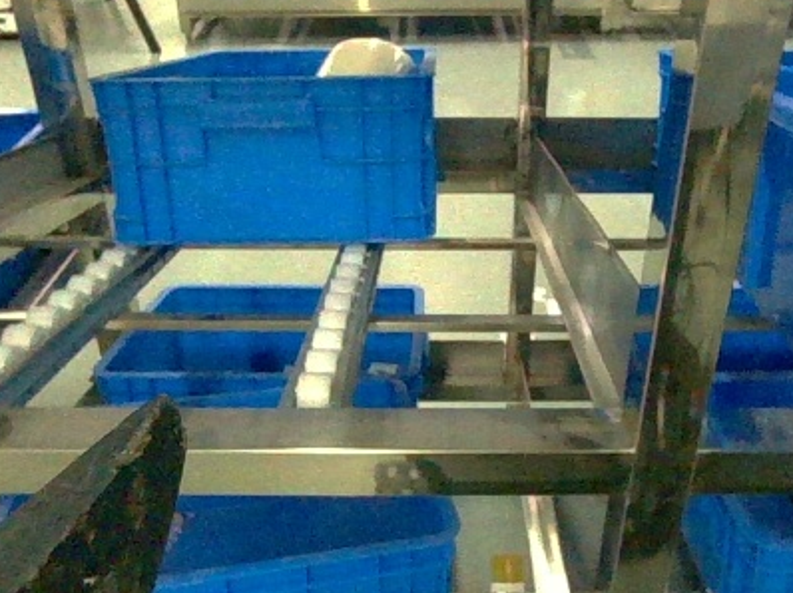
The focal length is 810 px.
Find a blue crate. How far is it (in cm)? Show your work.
Location: (232, 146)
Endpoints: (109, 148), (433, 144)
Apparent size = sqrt((433 - 109)^2 + (148 - 144)^2) = 324 px
Physical size ≈ 30.4 cm
Distance from the camera = focal length * physical size / apparent size = 810 * 30.4 / 324 = 76.0 cm
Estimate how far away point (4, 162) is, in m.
0.978
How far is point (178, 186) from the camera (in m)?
0.764
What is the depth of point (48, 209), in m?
1.010
